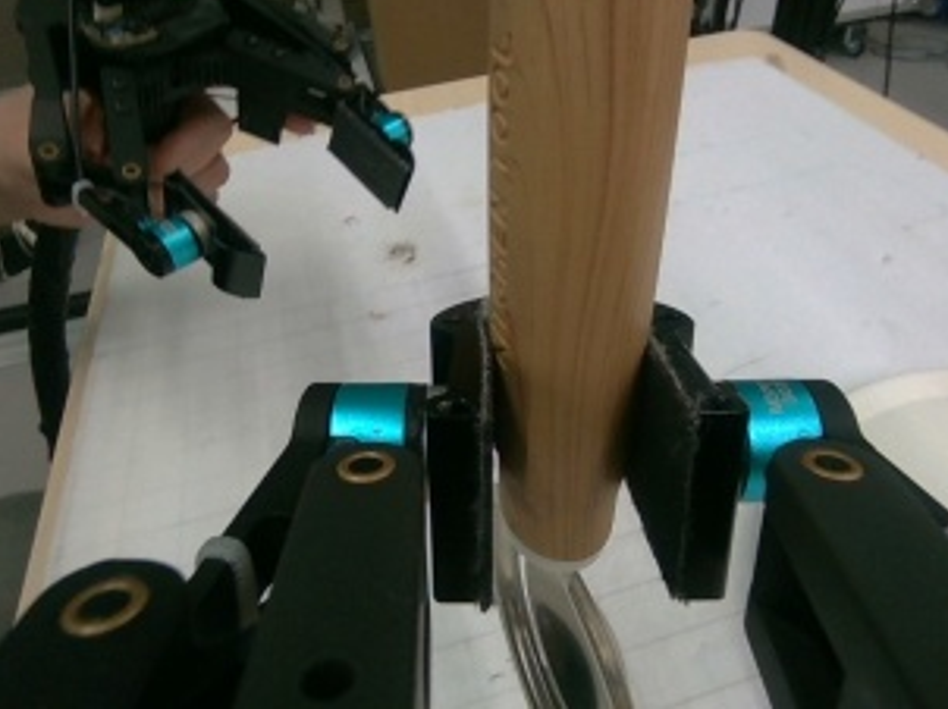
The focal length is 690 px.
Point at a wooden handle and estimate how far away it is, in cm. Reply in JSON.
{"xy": [591, 10], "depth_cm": 6.8}
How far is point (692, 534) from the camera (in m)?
0.08
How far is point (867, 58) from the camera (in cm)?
215.8
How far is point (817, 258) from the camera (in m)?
0.36
